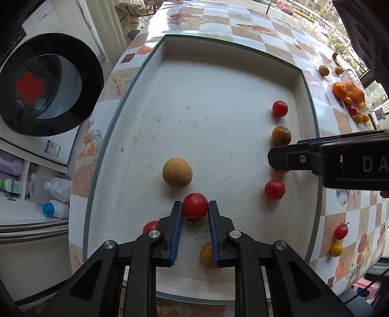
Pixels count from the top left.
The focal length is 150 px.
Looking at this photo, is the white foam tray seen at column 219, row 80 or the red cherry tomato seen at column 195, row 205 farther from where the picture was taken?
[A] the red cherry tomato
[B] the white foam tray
[B] the white foam tray
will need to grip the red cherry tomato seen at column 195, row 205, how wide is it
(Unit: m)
0.021 m
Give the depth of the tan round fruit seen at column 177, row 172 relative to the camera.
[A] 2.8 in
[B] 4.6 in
[B] 4.6 in
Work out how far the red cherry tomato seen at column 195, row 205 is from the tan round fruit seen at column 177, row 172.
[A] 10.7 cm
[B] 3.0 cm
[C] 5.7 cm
[B] 3.0 cm
